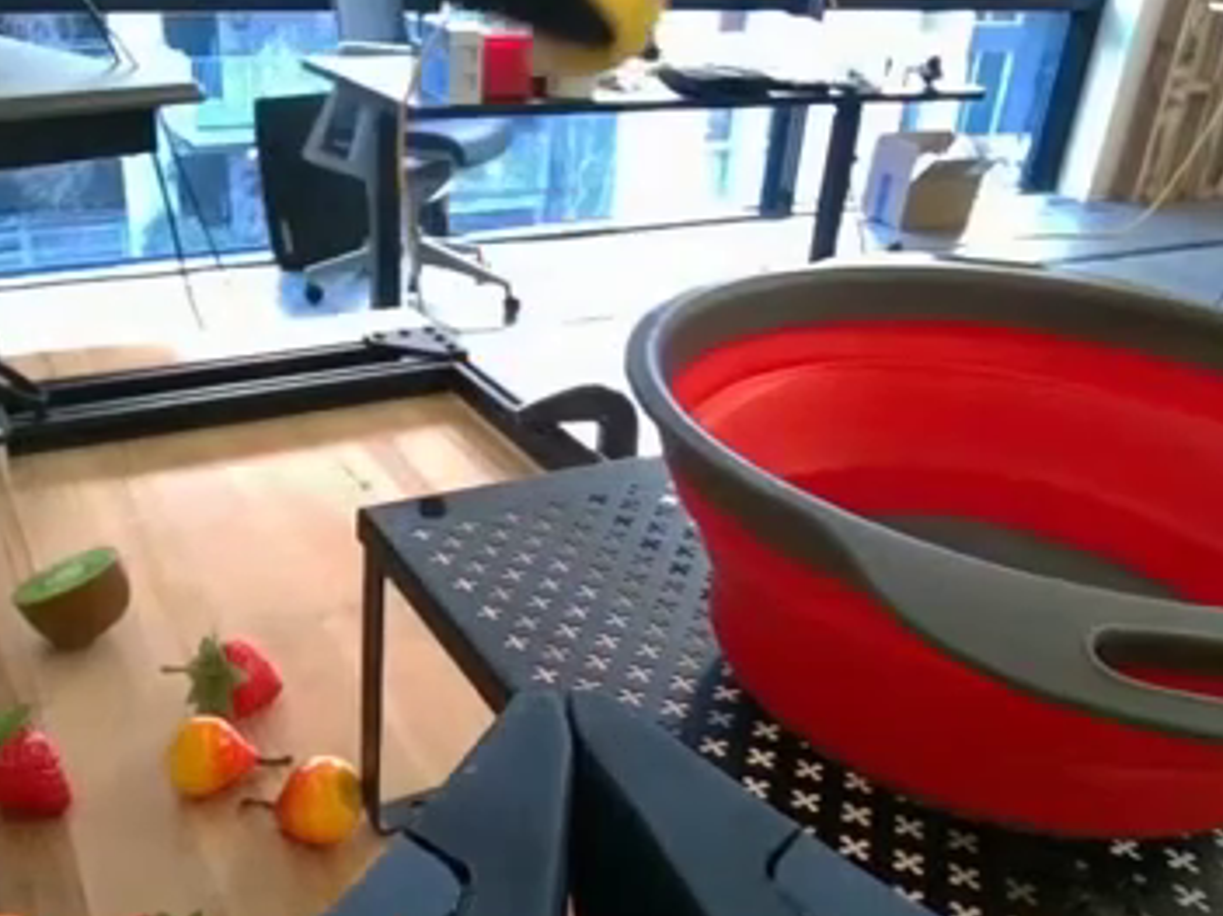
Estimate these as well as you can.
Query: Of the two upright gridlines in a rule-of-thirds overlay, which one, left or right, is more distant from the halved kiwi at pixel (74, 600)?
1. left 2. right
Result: 2
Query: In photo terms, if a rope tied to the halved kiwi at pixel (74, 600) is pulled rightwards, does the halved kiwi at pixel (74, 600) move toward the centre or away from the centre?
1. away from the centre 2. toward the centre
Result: 2
